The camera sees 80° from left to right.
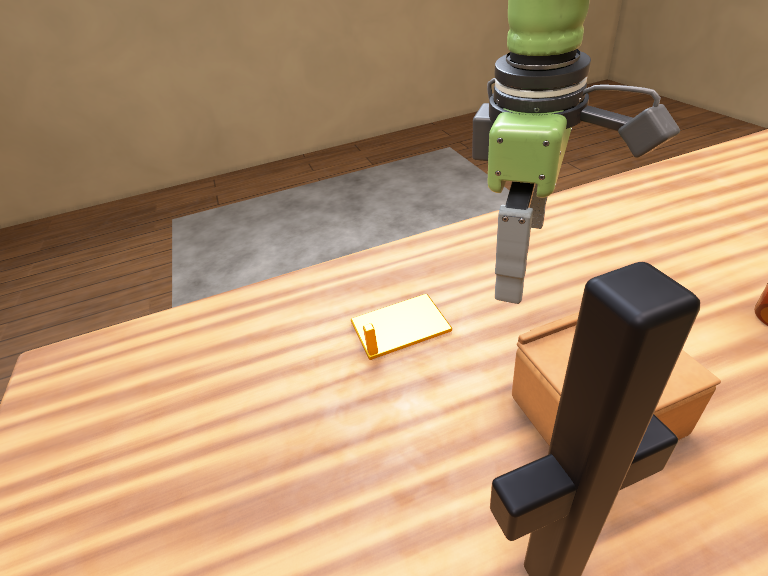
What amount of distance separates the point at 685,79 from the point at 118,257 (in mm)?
3782

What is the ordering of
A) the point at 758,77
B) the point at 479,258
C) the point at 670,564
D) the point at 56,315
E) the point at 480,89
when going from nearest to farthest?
the point at 670,564 < the point at 479,258 < the point at 56,315 < the point at 758,77 < the point at 480,89

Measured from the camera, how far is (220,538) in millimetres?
469

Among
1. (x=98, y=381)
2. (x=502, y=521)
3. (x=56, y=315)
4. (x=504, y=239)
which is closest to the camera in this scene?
(x=502, y=521)

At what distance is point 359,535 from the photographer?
0.46 metres

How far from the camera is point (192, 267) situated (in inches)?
88.27

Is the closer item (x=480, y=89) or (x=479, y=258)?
(x=479, y=258)

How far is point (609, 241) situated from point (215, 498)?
0.72 metres

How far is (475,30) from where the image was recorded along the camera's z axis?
10.347 ft

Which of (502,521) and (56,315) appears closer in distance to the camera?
(502,521)

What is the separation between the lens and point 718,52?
2.88m

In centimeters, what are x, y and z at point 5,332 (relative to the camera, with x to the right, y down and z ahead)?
(-167.4, 19.7, 201.1)

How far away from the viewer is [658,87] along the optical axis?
131.78 inches

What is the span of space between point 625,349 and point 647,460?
0.14 metres

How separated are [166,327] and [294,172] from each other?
95.13 inches

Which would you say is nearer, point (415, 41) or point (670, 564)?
point (670, 564)

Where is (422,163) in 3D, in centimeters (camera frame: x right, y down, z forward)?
(24.4, -78.9, 288.0)

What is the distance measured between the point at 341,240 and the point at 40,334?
4.550 feet

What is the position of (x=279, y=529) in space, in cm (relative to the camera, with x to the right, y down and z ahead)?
(-10.8, 25.0, 47.0)

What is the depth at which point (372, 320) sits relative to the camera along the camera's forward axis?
687mm

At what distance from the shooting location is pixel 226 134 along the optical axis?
2.97 meters

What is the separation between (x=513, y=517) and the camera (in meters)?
0.27

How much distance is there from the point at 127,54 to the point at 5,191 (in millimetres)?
1116
